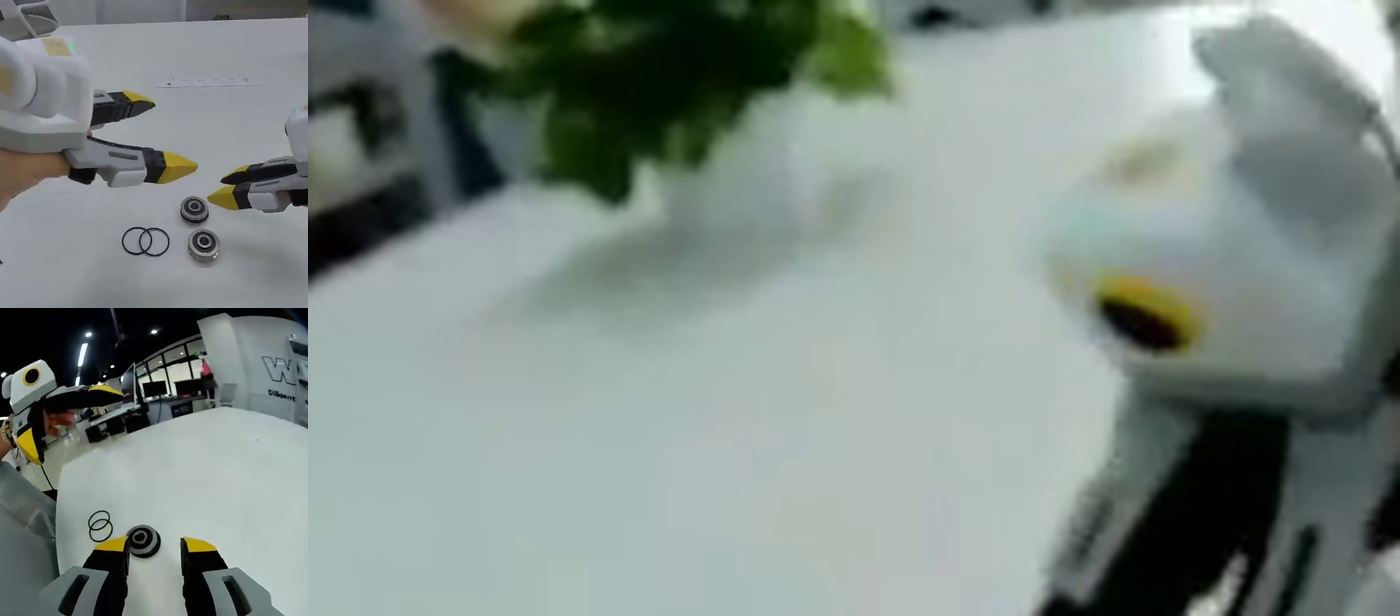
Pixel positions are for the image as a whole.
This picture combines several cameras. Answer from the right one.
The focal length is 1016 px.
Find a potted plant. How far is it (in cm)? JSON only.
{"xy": [677, 36], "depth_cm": 78.1}
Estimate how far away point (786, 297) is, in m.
0.744
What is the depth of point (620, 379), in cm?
66.4
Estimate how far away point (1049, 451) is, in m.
0.478
